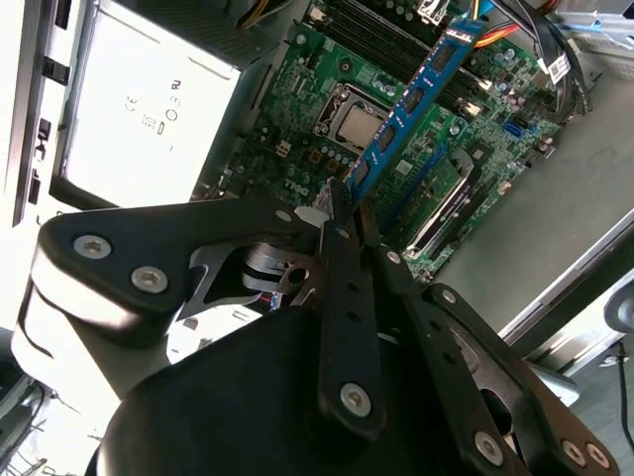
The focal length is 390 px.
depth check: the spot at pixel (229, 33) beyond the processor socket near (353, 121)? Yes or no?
No.
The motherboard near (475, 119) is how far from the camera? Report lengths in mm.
Its depth is about 349 mm.
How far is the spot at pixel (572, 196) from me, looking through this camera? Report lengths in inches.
Looks like 12.1 in.
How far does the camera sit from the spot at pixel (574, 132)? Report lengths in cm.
Roughly 33.2 cm from the viewpoint.
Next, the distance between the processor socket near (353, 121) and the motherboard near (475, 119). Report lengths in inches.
Just about 4.3 in.
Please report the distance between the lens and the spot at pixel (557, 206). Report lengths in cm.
Roughly 31.7 cm.
